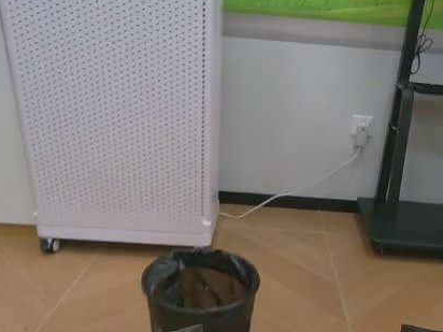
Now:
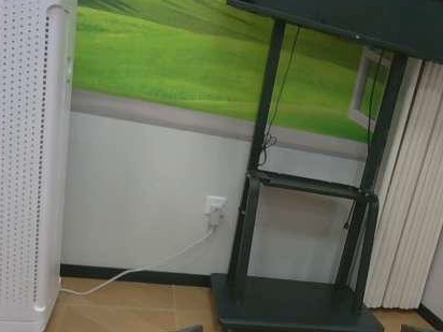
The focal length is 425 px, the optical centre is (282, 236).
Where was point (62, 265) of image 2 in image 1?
[220, 192]
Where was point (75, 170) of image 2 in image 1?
[226, 97]
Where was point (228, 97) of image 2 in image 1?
[376, 1]
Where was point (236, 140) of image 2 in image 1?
[384, 50]
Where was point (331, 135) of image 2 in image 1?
out of view
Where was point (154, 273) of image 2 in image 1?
[301, 198]
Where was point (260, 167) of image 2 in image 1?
[412, 76]
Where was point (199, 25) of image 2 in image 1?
out of view
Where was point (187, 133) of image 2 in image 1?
[332, 48]
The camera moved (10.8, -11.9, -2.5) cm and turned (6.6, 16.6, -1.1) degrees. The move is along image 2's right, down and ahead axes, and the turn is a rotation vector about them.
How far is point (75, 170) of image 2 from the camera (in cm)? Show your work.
Same point in image 1: (226, 97)
Lens distortion: small
Corrected for the turn = (226, 97) rotated by (-6.6, -16.6, 1.1) degrees = (98, 138)
Shift in y = 138 - 170 = -32 px
Pixels from centre = 138 - 236 = -98 px
Depth = (focal length · move down - pixels from centre · move ahead) / shift = (425 · (-11.9) - (-98) · (-2.5)) / (-32) = (-5057.5 - 245) / (-32) = -5302.5 / (-32) = 165.7 cm
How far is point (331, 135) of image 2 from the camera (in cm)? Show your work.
Same point in image 1: out of view, so can't triangulate
Estimated depth ≈ 189.3 cm
